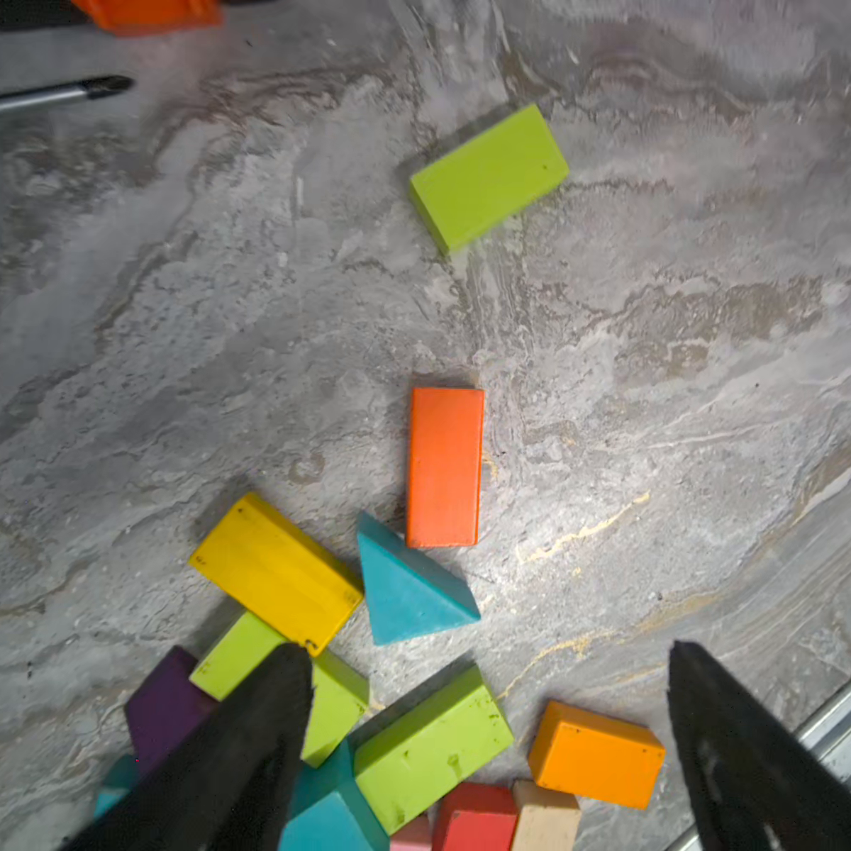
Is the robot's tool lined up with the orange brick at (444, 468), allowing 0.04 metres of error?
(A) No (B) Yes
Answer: (B)
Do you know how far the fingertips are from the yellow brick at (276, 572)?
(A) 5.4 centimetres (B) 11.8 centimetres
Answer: (B)
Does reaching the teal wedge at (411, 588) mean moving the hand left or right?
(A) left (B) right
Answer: (A)
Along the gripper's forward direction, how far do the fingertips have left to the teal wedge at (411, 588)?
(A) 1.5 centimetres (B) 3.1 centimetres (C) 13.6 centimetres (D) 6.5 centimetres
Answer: (D)
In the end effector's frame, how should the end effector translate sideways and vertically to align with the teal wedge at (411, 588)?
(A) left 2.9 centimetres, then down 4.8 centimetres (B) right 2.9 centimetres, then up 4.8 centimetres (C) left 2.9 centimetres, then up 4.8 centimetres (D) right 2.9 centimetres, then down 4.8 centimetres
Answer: (A)
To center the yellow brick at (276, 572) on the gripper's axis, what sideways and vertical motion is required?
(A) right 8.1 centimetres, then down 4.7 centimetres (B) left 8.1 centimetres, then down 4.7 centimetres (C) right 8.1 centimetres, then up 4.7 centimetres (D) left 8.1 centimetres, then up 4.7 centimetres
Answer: (B)
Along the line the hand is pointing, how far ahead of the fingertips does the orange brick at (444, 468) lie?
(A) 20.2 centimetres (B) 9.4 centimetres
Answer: (B)
